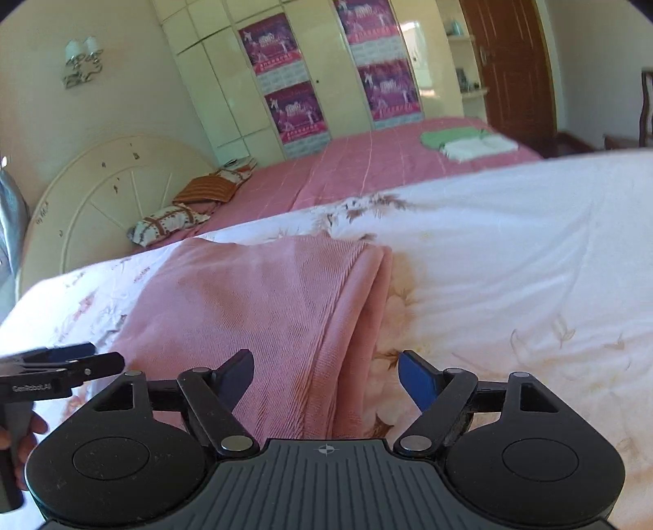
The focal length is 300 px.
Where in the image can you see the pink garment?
[261,310]

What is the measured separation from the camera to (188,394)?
75mm

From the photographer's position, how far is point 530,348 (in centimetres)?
15.6

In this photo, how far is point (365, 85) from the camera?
1911mm

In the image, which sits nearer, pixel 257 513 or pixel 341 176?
pixel 257 513

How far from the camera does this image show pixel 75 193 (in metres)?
1.045

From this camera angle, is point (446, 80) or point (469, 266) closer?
point (469, 266)

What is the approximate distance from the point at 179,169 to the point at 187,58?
103.9 cm

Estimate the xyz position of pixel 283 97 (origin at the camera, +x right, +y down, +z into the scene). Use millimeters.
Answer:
(-344, -1423, 2026)

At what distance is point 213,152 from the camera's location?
2.333 m

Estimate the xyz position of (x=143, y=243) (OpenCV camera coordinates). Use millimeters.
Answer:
(-867, -184, 1238)

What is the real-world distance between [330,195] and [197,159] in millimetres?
1556

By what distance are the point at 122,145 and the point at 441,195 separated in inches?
71.10

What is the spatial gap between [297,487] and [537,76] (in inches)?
131.17

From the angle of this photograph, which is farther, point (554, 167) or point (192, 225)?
point (192, 225)

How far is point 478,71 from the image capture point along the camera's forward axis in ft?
6.483

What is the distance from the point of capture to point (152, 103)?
5.282 feet

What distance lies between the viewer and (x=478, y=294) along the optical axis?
0.673 ft
